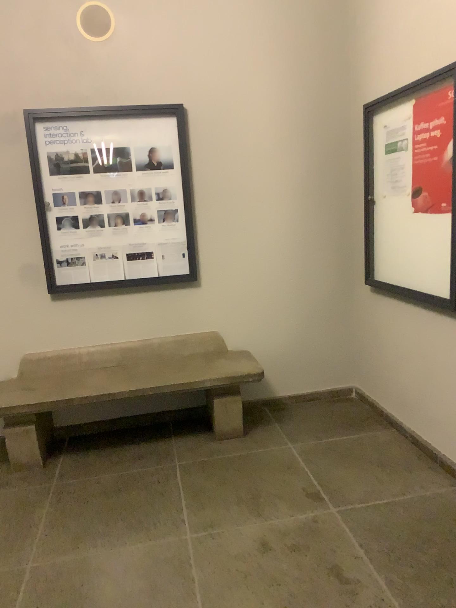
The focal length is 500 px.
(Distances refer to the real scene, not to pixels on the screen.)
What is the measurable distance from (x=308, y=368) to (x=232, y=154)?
1597 millimetres

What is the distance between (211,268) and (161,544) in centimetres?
178

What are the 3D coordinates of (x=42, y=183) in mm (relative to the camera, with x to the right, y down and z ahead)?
(-1146, -712, 3127)

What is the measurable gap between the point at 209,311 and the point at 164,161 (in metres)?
1.04

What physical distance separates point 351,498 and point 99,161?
95.4 inches

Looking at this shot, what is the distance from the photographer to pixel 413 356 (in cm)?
288

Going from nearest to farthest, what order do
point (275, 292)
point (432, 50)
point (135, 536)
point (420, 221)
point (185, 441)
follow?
point (135, 536) → point (432, 50) → point (420, 221) → point (185, 441) → point (275, 292)

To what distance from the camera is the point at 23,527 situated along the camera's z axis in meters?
2.41

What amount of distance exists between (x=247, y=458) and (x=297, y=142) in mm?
2053

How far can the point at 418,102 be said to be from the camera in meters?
2.59

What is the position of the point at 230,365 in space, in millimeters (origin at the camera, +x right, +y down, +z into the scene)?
(22, 438, 3217)

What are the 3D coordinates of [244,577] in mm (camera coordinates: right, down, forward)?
(69, 1098, 1973)

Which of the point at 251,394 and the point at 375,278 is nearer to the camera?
the point at 375,278

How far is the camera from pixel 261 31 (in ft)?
10.5

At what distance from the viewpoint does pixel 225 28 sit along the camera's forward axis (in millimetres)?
3176

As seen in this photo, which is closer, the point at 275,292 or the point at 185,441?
the point at 185,441

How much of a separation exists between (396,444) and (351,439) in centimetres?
26

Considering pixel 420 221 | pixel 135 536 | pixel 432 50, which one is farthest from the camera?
pixel 420 221

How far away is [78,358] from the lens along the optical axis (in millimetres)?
3311

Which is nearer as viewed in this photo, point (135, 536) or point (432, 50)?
point (135, 536)

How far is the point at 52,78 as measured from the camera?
3.06 meters

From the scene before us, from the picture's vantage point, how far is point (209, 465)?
2.85 meters

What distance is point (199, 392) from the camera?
326 cm
